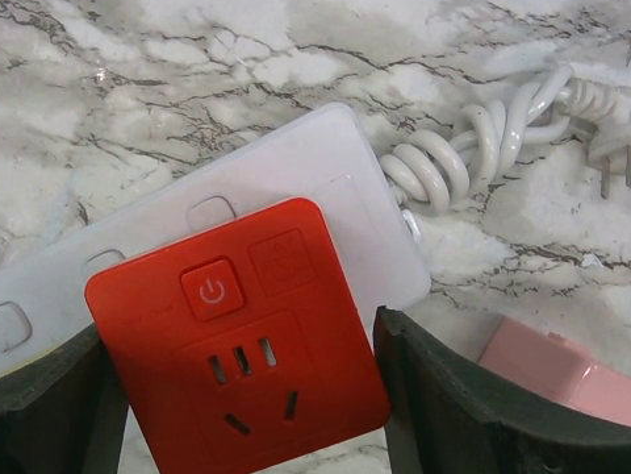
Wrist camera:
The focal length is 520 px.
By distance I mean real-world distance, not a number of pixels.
distance point (472, 128) to point (548, 91): 0.034 m
camera range to point (548, 91): 0.213 m
point (385, 1) z-depth: 0.210 m
point (176, 41) / point (385, 1) distance: 0.084 m
distance point (224, 404) to point (178, 57): 0.143 m
point (304, 61) camera range: 0.209 m
distance from camera to point (224, 404): 0.120 m
